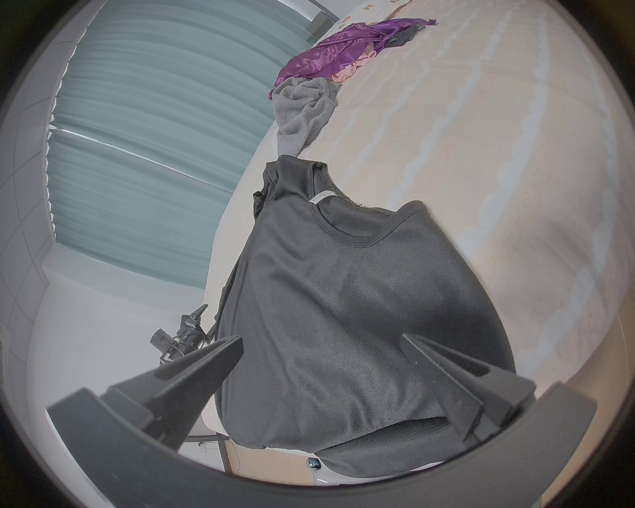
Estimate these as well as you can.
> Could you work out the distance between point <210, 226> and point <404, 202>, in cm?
201.6 centimeters
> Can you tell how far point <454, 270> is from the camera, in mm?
87 millimeters
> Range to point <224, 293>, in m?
0.465 meters
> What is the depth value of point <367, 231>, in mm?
150 millimeters
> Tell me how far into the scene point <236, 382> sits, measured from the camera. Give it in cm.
27.4 centimeters
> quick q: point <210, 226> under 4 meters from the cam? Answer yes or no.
yes
